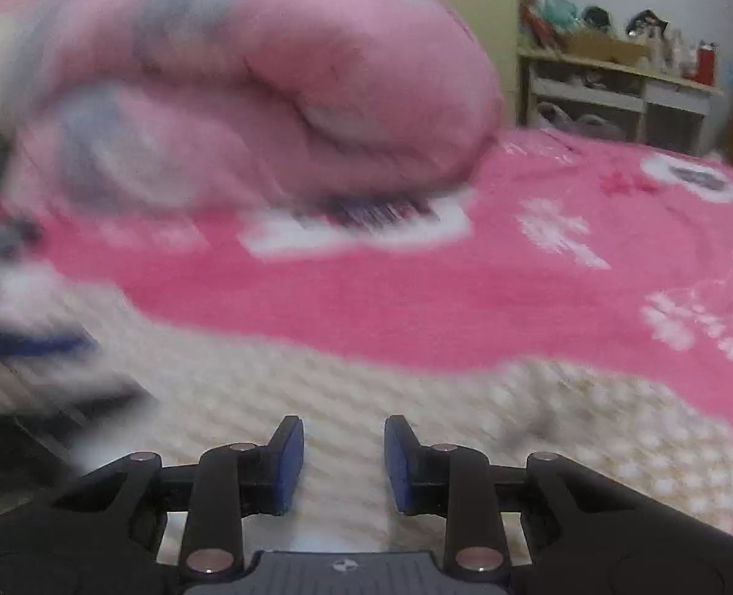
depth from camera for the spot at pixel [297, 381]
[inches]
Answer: 6.9 inches from the camera.
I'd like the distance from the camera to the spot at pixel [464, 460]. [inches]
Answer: Roughly 3.6 inches from the viewpoint.
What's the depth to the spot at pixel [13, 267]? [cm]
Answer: It's about 38.7 centimetres away.
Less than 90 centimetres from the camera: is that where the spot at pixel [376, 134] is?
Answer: yes
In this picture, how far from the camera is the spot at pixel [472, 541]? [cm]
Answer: It's about 6.2 centimetres away.
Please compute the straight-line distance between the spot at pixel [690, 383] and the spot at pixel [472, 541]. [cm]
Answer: approx 22.9 centimetres
